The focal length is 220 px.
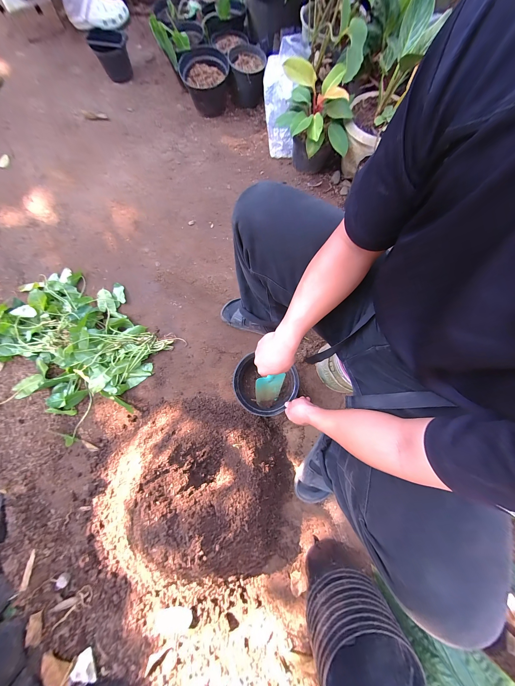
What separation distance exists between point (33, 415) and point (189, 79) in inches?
49.51

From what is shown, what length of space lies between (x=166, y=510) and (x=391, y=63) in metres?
1.241

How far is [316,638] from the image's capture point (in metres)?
0.415

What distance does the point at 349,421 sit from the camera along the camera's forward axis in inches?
14.68

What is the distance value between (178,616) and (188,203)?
125.8 centimetres

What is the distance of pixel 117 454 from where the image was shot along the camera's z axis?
628 mm

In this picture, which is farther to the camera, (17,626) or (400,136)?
(17,626)

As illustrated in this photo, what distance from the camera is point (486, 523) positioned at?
26.5 centimetres

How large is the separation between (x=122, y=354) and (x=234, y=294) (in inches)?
16.17

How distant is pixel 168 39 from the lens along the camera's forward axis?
773 millimetres

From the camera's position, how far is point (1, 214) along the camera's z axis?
837 mm

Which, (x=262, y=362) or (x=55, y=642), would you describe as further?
(x=55, y=642)

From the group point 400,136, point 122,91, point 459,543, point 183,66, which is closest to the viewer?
point 400,136

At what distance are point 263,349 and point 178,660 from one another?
2.725ft

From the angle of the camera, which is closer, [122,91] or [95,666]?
[95,666]

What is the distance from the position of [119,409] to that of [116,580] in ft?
1.483

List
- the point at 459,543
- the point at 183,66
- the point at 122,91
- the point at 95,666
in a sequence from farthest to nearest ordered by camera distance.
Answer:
1. the point at 122,91
2. the point at 183,66
3. the point at 95,666
4. the point at 459,543

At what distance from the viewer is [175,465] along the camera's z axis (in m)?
0.544

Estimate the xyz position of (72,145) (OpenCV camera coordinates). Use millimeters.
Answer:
(-761, -814, 899)

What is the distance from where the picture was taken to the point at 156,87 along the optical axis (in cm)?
92.1

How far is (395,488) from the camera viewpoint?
0.319m

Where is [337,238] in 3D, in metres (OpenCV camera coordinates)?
(0.120, -0.157, 0.328)

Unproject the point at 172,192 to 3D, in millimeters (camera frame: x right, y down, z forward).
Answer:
(-316, -566, 820)
